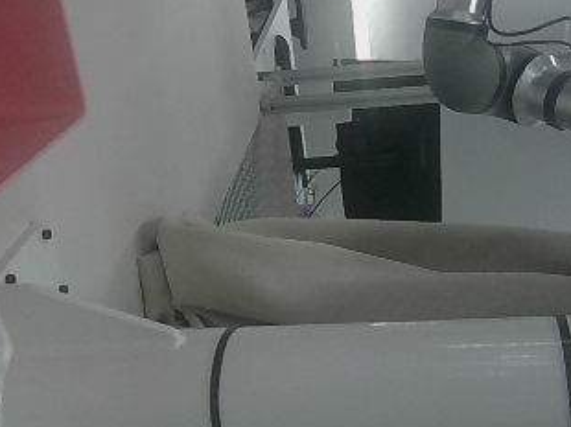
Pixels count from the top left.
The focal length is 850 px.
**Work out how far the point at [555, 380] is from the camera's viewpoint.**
23.7 inches

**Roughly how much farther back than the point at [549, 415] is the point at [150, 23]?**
22.3 inches

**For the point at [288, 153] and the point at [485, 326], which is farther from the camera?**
The point at [288, 153]

